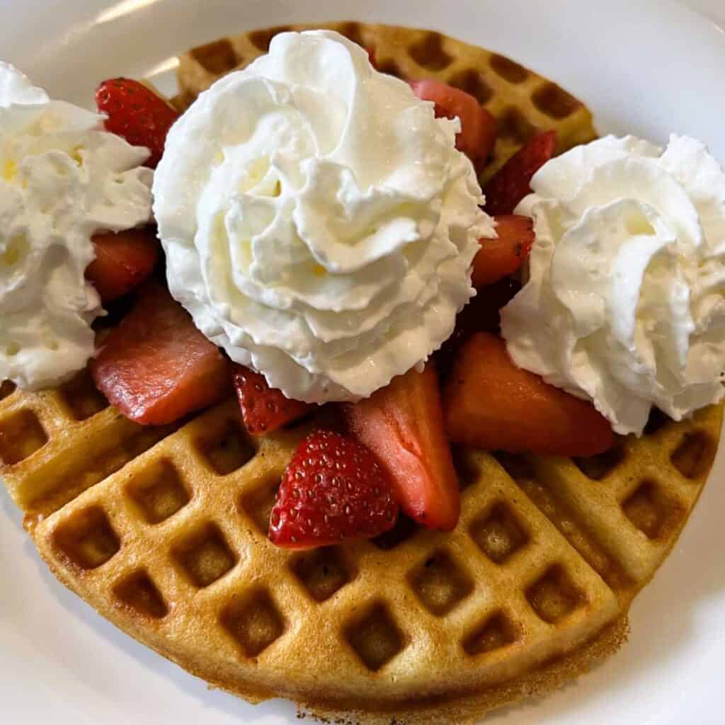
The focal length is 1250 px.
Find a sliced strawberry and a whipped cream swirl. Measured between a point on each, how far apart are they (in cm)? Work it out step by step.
Sliced strawberry: at (517, 406), depth ≈ 29.0 cm
Whipped cream swirl: at (319, 219), depth ≈ 26.4 cm
Difference in the image plane ≈ 6.1 cm
Depth difference = 29.0 − 26.4 = 2.6 cm
Straight-line distance = √(difference in the image plane² + depth difference²) = √(6.1² + 2.6²) = 6.6 cm
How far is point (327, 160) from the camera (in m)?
0.27
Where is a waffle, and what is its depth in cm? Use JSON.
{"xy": [415, 63], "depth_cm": 35.6}
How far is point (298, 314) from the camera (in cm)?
26.9
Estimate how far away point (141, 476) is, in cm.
29.7
